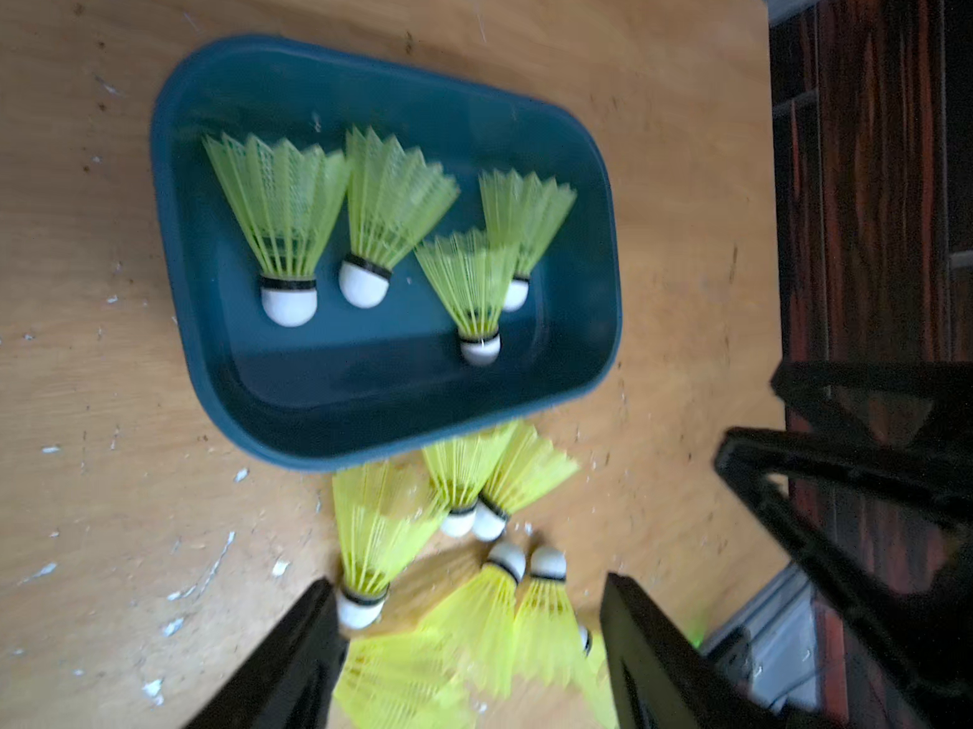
Operator: Camera view: the blue box located at [343, 390] left or right of the gripper?
Robot: Left
Operator: How much approach distance remains between the fingertips and the shuttlecock located at [281, 183]? (in centimetres)
Robot: 13 cm
Operator: Along the gripper's forward direction, how far do the fingertips have left to the blue box located at [343, 390]? (in centimetres)
Robot: 15 cm
Operator: Looking at the wrist feed, should the fingers be moved up or down to point at the shuttlecock located at [281, 183]?
Robot: Up
Operator: do i go right to grab the shuttlecock located at [281, 183]? (Y/N)
Robot: N
